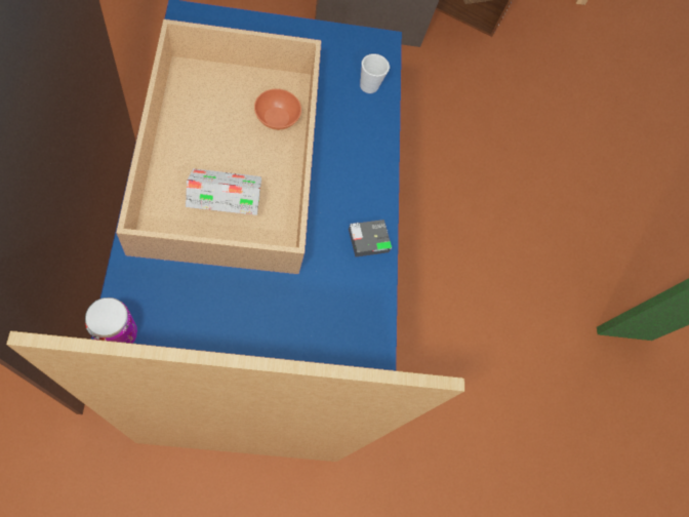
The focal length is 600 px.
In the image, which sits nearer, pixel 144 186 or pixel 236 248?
pixel 236 248

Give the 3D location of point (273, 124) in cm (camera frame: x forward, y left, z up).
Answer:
(154.8, 18.5, 34.7)

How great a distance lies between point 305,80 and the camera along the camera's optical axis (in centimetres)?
162.6

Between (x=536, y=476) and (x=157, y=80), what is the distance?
1.833 meters

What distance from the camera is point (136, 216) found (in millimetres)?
1367

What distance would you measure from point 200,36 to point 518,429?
1730mm

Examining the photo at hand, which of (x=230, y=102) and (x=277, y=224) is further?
(x=230, y=102)

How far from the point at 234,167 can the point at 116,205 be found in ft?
2.844

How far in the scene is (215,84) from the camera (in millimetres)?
1573

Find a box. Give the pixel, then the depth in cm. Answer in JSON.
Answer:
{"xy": [223, 191], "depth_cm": 134.3}

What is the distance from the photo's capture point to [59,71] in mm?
1453

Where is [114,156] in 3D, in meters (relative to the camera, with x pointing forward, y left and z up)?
(2.042, 0.801, 0.356)

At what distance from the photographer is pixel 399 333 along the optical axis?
2326mm

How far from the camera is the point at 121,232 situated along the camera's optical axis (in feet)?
4.076

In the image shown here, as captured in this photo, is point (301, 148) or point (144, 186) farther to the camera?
point (301, 148)

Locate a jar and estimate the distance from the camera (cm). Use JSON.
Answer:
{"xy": [111, 321], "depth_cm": 116.4}

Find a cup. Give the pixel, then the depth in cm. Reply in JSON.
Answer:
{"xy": [375, 69], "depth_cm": 163.4}

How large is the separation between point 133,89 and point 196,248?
1573 mm

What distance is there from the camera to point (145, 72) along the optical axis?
2.610 meters

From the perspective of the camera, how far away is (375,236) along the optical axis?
1.442 metres
